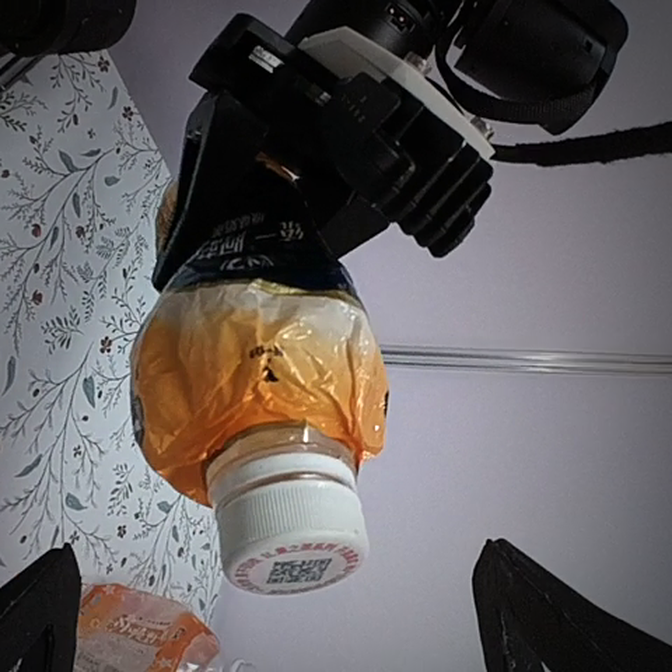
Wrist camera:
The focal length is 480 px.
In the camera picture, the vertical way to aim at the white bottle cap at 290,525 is up.
